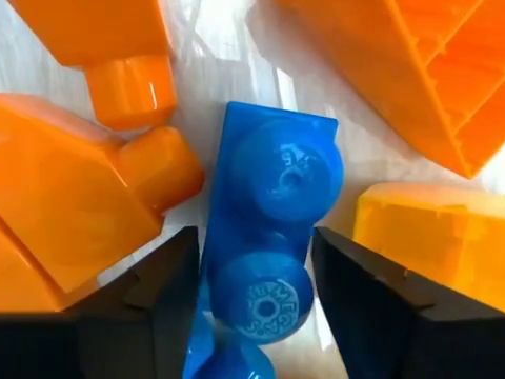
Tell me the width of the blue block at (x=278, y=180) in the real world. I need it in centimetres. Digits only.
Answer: 2.9
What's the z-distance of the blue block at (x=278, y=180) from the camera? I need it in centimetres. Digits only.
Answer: 8.5
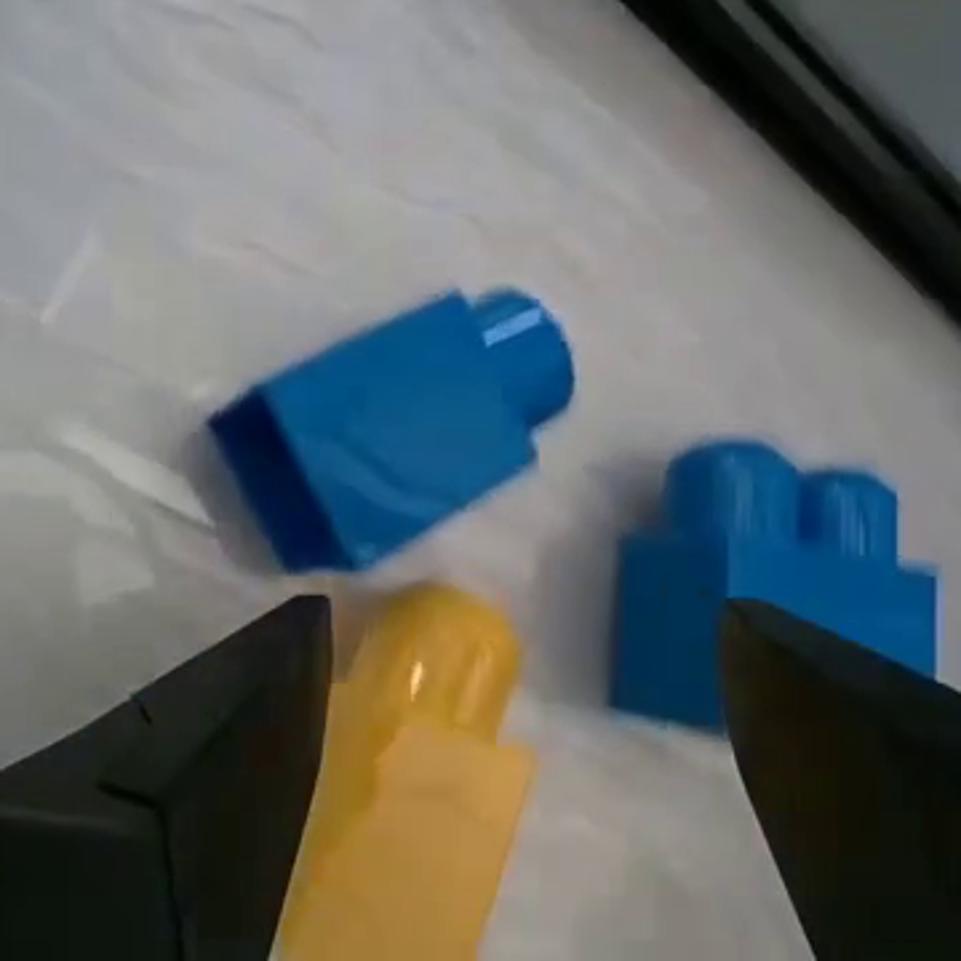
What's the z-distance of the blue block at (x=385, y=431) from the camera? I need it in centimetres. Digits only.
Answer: 13.1
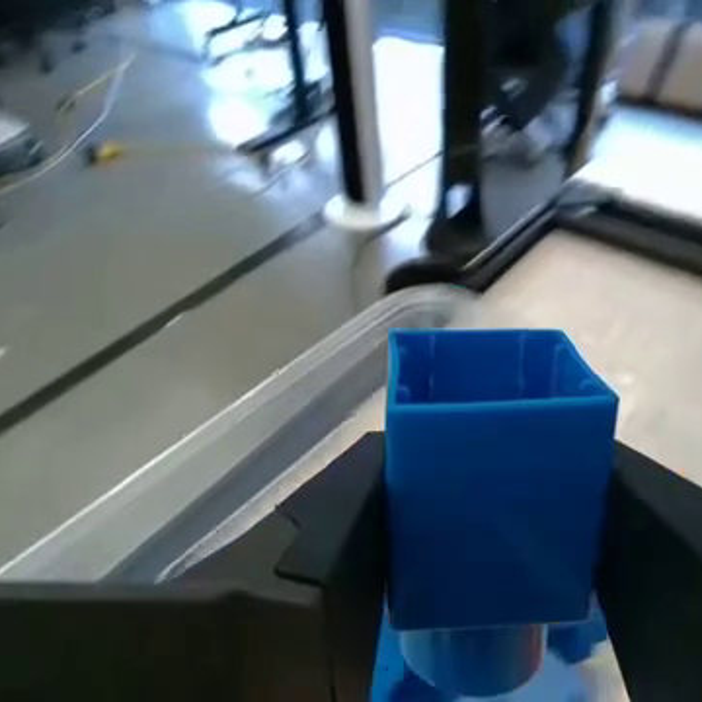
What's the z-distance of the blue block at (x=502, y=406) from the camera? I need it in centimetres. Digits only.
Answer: 8.2
